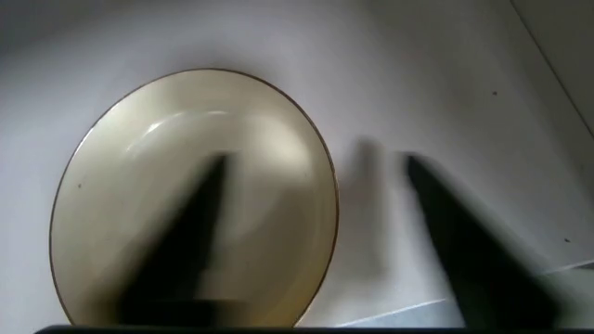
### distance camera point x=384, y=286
160 mm

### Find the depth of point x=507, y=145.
161 mm

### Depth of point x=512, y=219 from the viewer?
156 mm

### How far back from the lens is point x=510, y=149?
160 mm

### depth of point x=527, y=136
159 mm

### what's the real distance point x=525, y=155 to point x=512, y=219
34 mm

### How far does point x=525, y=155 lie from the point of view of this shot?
157 mm

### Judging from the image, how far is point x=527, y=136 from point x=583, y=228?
53 mm

